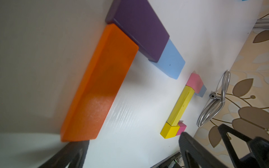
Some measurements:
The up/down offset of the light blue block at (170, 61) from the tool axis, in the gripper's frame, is 2in up.
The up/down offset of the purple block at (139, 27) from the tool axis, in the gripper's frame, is 4in up.
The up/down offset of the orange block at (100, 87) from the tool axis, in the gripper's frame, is 2in up.
